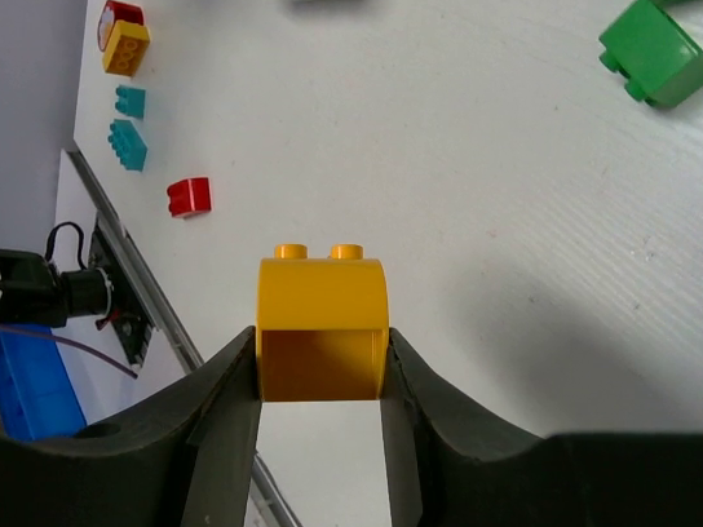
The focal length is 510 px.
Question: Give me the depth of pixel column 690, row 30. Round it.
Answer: 8 inches or so.

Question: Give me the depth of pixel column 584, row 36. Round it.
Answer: 9 inches or so.

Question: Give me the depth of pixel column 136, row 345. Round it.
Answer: 25 inches or so.

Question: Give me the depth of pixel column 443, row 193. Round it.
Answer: 11 inches or so.

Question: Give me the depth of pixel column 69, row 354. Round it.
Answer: 37 inches or so.

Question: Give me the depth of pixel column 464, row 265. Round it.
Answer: 11 inches or so.

